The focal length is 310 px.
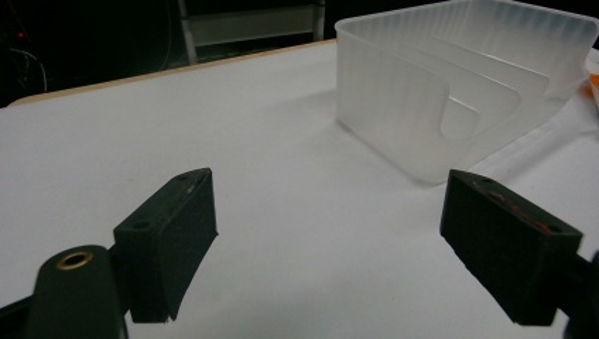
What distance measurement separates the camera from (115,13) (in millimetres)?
1285

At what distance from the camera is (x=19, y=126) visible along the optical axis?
29.5 centimetres

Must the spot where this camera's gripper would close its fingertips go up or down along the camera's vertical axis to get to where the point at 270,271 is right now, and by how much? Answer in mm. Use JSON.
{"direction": "down", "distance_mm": 56}

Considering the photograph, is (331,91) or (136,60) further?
(136,60)

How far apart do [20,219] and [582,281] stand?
0.970 ft

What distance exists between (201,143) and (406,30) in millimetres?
233

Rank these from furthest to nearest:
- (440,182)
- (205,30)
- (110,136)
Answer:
1. (205,30)
2. (110,136)
3. (440,182)

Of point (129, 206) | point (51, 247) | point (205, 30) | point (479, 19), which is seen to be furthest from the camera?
point (205, 30)

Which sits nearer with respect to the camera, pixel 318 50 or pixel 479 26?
pixel 479 26

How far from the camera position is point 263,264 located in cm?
19.3

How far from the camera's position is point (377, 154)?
280mm

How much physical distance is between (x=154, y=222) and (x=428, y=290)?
171 mm

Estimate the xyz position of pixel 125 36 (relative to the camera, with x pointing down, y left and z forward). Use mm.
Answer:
(-590, 770, 1341)

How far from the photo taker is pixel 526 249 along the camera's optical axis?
6.8 cm

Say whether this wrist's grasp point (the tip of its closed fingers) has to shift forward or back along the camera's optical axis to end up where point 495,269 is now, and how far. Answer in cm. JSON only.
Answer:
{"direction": "back", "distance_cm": 3.5}

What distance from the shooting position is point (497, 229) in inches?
3.00

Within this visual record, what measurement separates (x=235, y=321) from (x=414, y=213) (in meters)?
0.144

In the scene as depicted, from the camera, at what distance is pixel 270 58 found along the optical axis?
0.439 metres

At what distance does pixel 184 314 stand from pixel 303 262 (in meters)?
0.074

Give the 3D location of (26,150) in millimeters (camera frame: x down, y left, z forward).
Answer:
(-17, 243, 270)

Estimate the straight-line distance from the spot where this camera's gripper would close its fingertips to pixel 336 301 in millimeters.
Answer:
94

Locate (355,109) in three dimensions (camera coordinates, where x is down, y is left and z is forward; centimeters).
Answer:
(-5.5, -5.1, 28.2)

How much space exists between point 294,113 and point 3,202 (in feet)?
0.826

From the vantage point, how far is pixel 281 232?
0.212 m

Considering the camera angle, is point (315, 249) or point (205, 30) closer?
point (315, 249)

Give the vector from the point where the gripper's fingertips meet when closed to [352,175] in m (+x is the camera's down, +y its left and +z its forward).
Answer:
(-0.002, -0.035, 0.144)

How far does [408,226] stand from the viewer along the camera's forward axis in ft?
0.718
